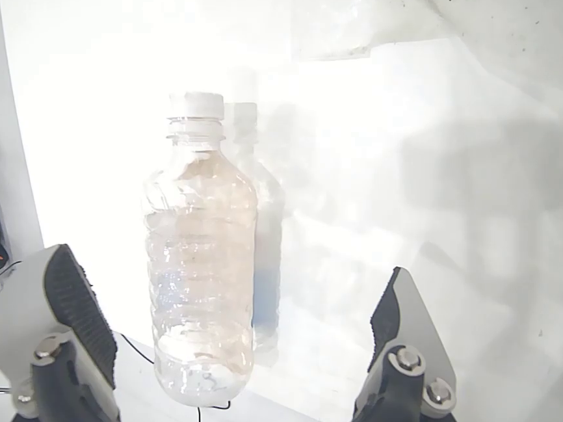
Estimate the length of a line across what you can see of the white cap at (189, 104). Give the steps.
Actual size ≈ 2.6 cm
Endpoints: (170, 104), (223, 106)
Size in pixels = √((223 - 170)² + (106 - 104)²) = 53 px
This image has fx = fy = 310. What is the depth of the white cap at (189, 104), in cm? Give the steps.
Depth = focal length × actual size / size in pixels = 310 × 2.6 / 53 = 15.2 cm
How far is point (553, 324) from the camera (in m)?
0.136
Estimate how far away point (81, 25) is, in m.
0.216
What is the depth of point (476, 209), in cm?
13.8
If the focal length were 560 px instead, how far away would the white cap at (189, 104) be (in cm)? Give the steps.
Depth = focal length × actual size / size in pixels = 560 × 2.6 / 53 = 27.5 cm
